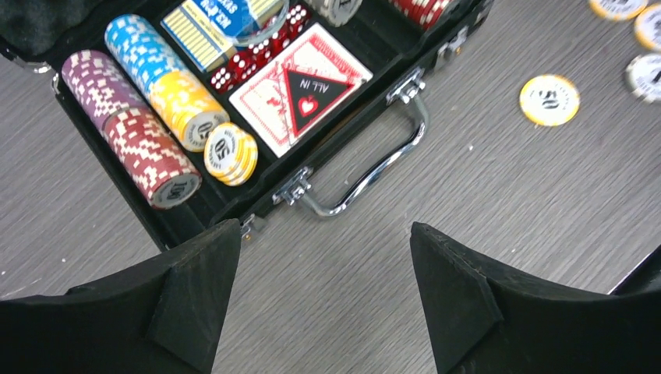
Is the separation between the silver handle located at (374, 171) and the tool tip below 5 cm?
nope
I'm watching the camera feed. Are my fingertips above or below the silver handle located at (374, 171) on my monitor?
below
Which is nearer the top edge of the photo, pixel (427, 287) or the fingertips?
the fingertips
